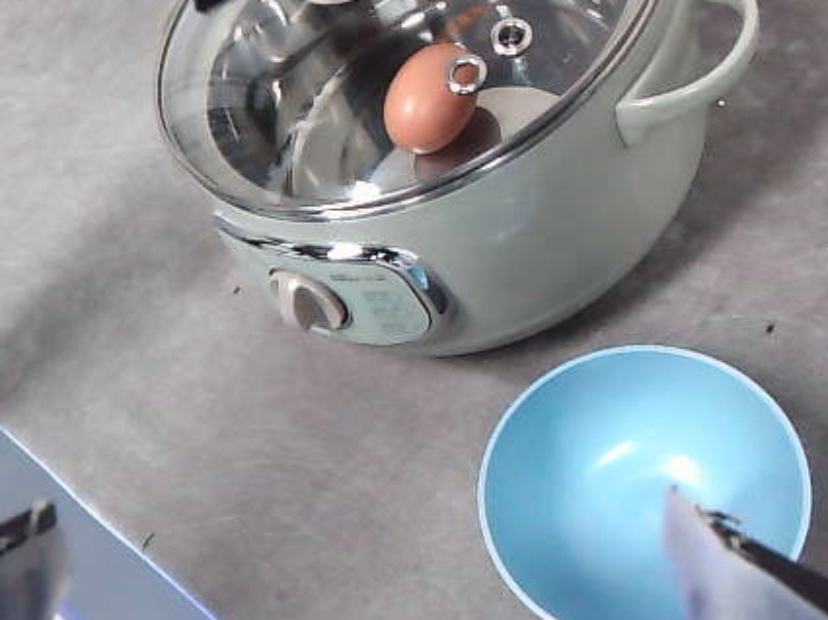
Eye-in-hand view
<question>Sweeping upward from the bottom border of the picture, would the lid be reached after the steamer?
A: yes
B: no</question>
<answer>A</answer>
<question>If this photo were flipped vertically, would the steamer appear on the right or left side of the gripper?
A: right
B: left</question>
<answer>A</answer>
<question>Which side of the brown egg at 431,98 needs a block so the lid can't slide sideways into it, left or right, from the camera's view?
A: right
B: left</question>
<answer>B</answer>
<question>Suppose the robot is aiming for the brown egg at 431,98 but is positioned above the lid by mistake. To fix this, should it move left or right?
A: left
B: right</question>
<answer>B</answer>
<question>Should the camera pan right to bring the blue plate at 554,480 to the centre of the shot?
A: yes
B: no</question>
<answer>A</answer>
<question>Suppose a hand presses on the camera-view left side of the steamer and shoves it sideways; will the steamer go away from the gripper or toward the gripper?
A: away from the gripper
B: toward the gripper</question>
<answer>A</answer>
